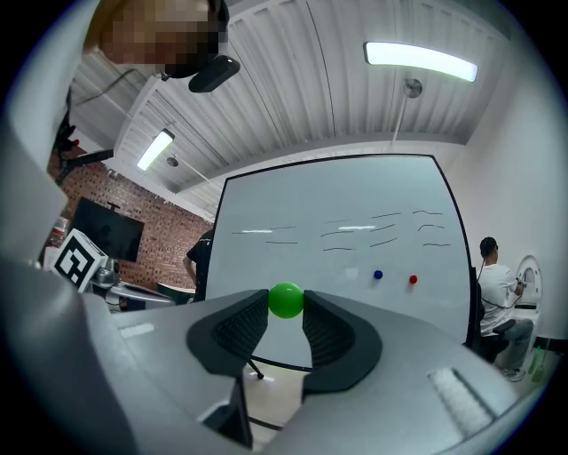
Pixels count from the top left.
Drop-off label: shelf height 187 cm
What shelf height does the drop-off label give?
187 cm
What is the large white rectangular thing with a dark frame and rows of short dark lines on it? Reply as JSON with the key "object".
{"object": "whiteboard"}
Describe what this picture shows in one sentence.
A gripper with dark fingertips holds a bright green ball in front of a large whiteboard with a blue and a red dot on it, in a room with a brick wall and people nearby.
how far away is the point at (232, 334) from the point at (235, 338)
Answer in millimetres.
approximately 6 mm
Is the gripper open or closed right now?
The gripper is closed around a green ball.
